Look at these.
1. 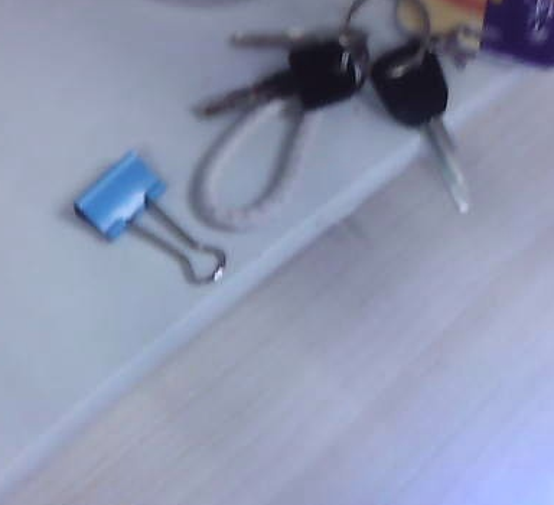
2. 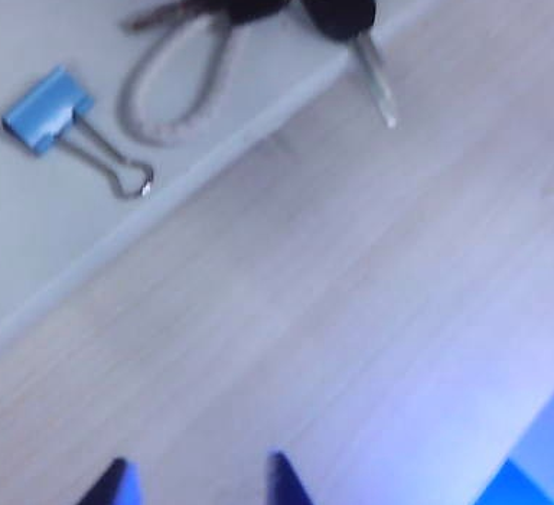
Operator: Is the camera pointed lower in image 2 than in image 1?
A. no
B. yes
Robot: B
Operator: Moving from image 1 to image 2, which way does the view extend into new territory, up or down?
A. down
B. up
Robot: A
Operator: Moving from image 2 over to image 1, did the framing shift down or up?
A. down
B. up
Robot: B
